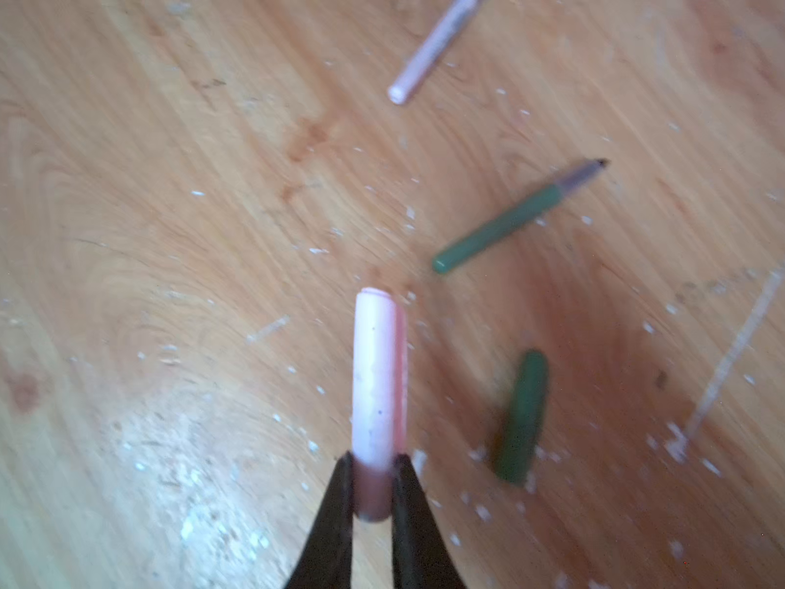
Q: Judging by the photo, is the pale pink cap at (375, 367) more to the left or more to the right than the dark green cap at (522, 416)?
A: Left
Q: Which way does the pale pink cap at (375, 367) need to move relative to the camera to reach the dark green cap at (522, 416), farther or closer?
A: Farther
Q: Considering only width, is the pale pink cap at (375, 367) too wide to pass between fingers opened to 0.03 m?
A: No
